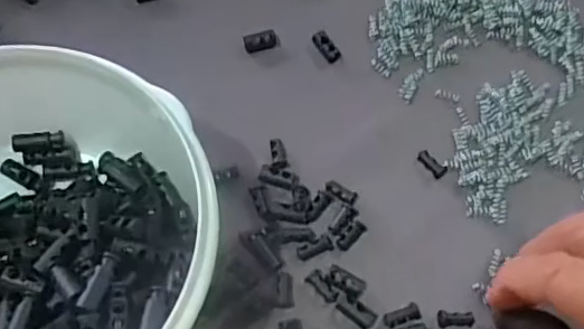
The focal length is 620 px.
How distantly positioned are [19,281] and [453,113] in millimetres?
235

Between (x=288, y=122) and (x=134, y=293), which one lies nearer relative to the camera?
(x=134, y=293)

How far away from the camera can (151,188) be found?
0.302 metres

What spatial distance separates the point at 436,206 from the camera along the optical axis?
0.327m

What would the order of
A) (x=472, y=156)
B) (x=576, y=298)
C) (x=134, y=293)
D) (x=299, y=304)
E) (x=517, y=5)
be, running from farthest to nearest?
(x=517, y=5)
(x=472, y=156)
(x=299, y=304)
(x=134, y=293)
(x=576, y=298)

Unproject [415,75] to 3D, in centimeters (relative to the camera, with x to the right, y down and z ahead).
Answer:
(7.1, -5.1, 35.8)

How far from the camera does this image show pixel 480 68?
1.186ft

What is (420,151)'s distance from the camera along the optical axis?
0.337 m

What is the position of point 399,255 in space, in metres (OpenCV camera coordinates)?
(0.055, 0.046, 0.317)

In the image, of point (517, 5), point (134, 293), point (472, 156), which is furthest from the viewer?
point (517, 5)

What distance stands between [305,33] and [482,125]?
0.376 ft

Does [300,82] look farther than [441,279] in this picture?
Yes

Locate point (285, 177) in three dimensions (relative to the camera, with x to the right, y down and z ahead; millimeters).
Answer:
(-3, 7, 322)

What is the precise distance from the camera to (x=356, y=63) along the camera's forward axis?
360 mm

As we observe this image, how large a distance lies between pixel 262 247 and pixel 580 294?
0.477 feet

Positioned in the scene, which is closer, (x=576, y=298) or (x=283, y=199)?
(x=576, y=298)

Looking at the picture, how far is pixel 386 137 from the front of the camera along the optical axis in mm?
341

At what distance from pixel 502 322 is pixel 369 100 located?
14.3 centimetres

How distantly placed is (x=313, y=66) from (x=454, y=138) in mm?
89

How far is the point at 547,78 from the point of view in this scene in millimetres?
361

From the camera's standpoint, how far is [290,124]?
341 millimetres

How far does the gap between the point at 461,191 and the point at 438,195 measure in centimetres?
1.2

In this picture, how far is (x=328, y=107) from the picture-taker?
0.347 meters
